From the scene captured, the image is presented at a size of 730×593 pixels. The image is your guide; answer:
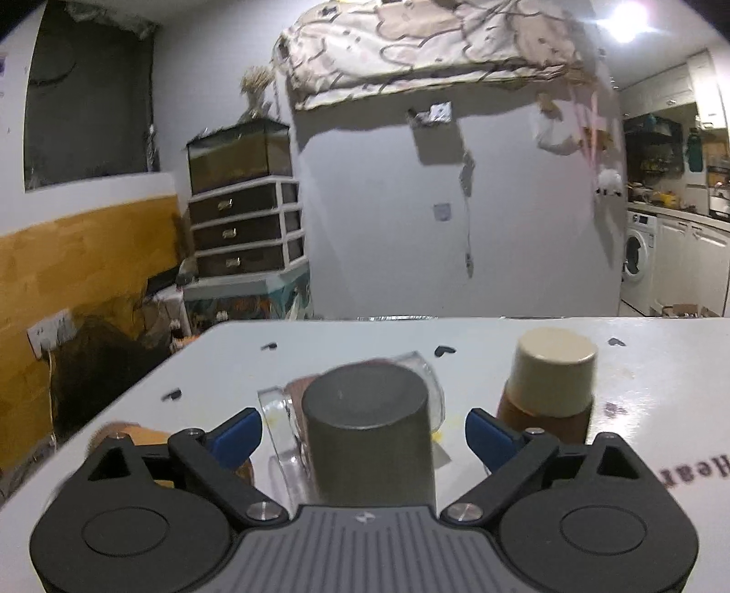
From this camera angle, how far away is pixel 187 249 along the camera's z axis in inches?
48.48

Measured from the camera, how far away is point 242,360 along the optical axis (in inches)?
17.65

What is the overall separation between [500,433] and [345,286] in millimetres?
1064

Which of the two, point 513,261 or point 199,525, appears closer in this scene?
point 199,525

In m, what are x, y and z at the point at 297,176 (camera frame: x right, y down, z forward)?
(-0.224, -0.518, 1.041)

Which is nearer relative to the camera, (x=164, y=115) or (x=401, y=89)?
(x=401, y=89)

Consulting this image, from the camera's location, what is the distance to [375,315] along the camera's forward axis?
116.2cm

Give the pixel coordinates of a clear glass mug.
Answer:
(283,424)

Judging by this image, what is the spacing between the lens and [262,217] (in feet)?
2.96

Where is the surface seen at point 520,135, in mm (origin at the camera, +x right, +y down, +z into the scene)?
(477, -596, 830)

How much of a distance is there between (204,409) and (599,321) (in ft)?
1.84

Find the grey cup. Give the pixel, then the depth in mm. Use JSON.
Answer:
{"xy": [368, 429], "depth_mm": 130}

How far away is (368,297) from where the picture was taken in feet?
3.76

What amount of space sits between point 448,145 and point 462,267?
15.47 inches

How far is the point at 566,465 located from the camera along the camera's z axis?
0.08 m

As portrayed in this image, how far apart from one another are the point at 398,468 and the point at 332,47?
117.6 centimetres

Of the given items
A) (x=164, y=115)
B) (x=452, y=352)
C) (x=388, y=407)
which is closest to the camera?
(x=388, y=407)

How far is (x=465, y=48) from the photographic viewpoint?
71.9 centimetres

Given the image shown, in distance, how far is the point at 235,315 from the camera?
94.1 centimetres
